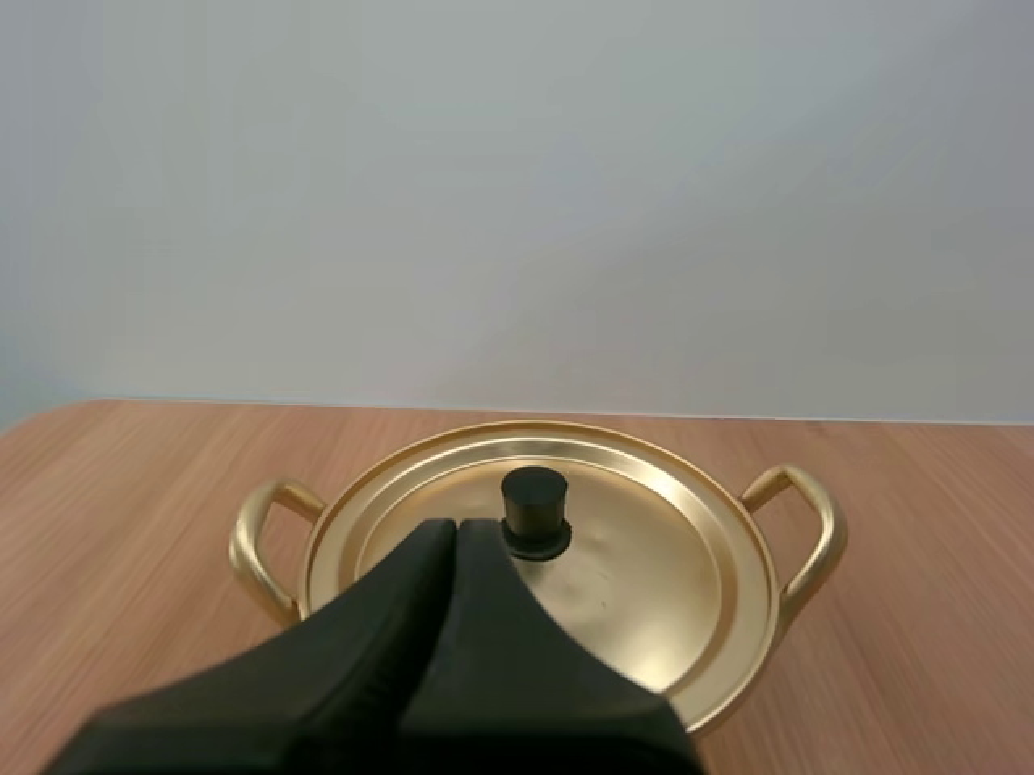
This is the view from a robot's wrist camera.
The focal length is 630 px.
Is the black knob at (x=537, y=532) skinnier than 30 mm?
Yes.

The location of the black knob at (x=537, y=532): how do I move the lid at (x=663, y=580) there, using the camera's left/right, up/down and forward/back?
Left 44 mm, up 18 mm and back 2 mm.

